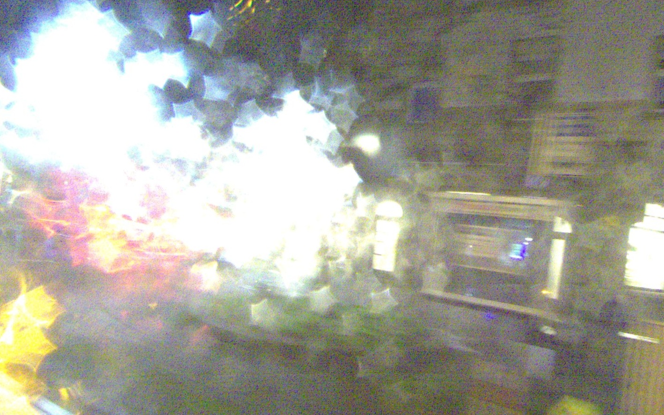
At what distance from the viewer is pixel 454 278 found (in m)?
4.64

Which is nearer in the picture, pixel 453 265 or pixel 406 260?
pixel 453 265

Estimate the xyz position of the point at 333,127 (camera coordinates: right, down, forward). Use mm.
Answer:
(43, -1160, 7219)

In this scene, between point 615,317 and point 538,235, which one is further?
point 615,317

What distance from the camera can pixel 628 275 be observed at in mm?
11858

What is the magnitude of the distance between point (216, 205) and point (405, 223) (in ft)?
20.1

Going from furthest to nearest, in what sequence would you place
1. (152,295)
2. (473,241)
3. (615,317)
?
(615,317), (152,295), (473,241)

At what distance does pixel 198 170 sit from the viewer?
13.3 metres

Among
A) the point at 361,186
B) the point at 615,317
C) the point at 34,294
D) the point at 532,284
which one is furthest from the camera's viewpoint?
the point at 361,186

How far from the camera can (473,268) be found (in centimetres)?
455

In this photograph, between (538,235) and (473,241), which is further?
(473,241)

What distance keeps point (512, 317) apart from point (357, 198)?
12543 mm

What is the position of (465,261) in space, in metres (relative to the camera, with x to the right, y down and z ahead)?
(1.38, 0.53, 4.62)

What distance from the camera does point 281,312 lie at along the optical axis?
7.05m

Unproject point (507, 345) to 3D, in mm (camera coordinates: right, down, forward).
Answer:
(2870, 2178, 7189)

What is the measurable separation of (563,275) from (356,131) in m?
3.97

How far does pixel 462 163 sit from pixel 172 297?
9561 mm

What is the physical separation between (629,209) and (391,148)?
24.8 ft

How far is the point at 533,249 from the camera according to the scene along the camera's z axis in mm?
4221

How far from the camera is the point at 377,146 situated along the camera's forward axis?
16.2 meters

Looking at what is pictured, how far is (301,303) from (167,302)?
2319 millimetres

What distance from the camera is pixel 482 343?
7333 millimetres

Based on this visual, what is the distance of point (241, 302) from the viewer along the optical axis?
23.9 ft
